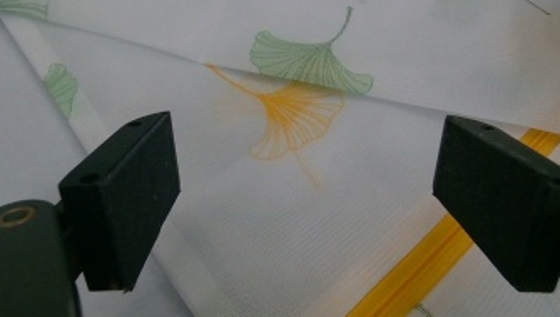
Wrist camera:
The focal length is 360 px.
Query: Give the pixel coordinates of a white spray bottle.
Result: no white spray bottle in this image
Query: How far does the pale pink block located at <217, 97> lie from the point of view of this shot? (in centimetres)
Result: no pale pink block in this image
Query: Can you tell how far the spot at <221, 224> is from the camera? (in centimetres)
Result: 12.5 centimetres
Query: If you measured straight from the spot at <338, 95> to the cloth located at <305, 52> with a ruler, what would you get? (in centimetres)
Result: 2.7 centimetres
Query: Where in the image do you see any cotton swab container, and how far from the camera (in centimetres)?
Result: not in this picture
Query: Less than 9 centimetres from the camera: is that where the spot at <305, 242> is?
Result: no
